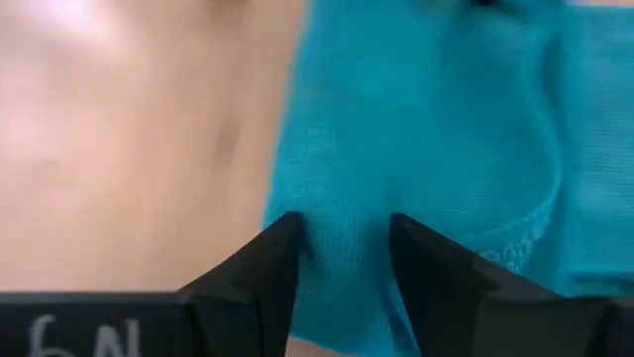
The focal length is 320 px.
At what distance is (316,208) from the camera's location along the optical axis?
0.111 metres

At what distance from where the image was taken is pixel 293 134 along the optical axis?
0.124m

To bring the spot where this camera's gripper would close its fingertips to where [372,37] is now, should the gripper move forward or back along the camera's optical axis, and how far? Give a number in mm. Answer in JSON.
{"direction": "forward", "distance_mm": 26}

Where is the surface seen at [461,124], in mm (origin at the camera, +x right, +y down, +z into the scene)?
(54, -21, 120)

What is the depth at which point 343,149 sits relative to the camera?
0.389 ft

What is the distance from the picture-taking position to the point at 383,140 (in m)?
0.119

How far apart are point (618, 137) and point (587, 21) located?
52mm

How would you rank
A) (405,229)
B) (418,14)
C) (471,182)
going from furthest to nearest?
(418,14)
(471,182)
(405,229)

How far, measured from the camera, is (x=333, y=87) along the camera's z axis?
0.422 ft

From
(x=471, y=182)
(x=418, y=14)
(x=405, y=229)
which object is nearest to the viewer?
(x=405, y=229)

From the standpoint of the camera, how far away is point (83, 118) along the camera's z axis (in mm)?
164

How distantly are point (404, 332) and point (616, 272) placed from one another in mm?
72

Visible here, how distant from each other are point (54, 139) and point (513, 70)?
21.6cm

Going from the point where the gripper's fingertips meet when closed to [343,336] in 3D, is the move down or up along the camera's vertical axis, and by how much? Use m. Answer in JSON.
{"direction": "down", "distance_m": 0.034}

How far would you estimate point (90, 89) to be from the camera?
6.69 inches

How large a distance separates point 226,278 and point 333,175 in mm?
61

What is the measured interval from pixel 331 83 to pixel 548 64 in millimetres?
88

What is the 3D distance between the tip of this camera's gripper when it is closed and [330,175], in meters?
0.022

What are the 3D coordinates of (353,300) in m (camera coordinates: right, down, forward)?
(0.012, 0.040, 0.106)

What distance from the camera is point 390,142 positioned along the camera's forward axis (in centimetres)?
11.9

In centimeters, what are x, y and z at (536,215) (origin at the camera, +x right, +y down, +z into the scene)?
(7.5, 1.2, 10.8)

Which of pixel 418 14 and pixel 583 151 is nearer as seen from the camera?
pixel 583 151

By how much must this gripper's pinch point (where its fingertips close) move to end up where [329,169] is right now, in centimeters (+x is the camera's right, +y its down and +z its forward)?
(-0.7, -2.2, 0.7)

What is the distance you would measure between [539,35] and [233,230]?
15.2 centimetres

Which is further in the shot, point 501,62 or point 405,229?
point 501,62

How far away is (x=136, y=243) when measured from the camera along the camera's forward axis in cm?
13.9
